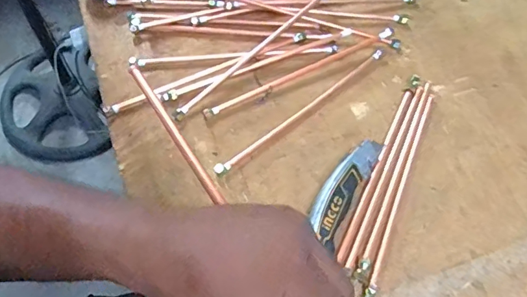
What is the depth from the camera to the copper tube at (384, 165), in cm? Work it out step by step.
Opposite edges: (416, 88), (341, 264)
Actual span parallel to the image plane ≈ 24.7 cm
Span in the image = √((416 − 341)² + (264 − 88)²) = 191 px
Focal length ≈ 460 px
Depth = focal length × actual span / span in the image = 460 × 24.7 / 191 = 59.5 cm
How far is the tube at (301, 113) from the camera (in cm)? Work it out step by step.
Opposite edges: (215, 174), (381, 55)
Actual span parallel to the image plane ≈ 28.1 cm
Span in the image = √((381 − 215)² + (174 − 55)²) = 204 px
Depth = focal length × actual span / span in the image = 460 × 28.1 / 204 = 63.4 cm
